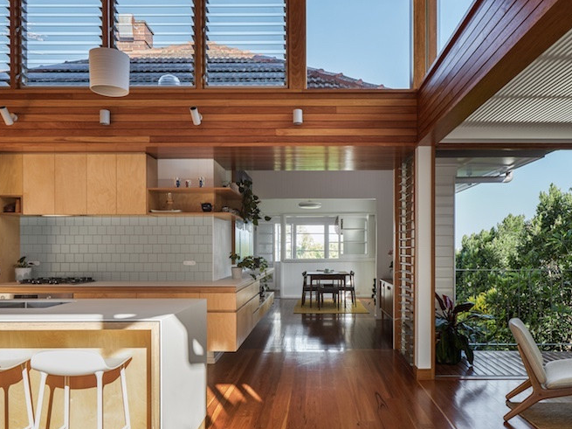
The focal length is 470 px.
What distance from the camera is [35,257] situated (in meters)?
5.98

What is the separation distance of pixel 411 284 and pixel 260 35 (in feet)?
10.5

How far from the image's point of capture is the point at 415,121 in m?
4.94

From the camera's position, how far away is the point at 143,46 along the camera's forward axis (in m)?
5.32

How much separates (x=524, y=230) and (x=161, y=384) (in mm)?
8824

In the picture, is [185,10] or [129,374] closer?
[129,374]

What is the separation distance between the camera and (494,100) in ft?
12.6

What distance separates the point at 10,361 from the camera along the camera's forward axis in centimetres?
288

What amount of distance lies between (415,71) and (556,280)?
5.46 meters

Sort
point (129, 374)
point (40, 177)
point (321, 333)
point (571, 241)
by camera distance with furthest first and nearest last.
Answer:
1. point (571, 241)
2. point (321, 333)
3. point (40, 177)
4. point (129, 374)

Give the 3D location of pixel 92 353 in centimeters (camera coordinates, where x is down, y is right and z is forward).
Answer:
(75, -104, 258)

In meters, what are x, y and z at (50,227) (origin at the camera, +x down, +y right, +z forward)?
(0.17, -2.93, 6.00)

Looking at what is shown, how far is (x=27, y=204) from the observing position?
546cm

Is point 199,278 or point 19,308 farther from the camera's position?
point 199,278

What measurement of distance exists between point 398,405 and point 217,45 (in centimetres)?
409

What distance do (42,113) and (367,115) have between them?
347 centimetres

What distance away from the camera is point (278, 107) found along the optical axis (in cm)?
504

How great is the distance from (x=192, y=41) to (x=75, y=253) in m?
2.99

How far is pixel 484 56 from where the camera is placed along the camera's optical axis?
2.84 m

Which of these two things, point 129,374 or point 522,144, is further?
point 522,144

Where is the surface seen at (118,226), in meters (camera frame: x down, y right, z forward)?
(0.16, -2.10, 5.99)

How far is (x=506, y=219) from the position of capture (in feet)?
33.1

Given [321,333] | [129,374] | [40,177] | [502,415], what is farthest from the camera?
[321,333]
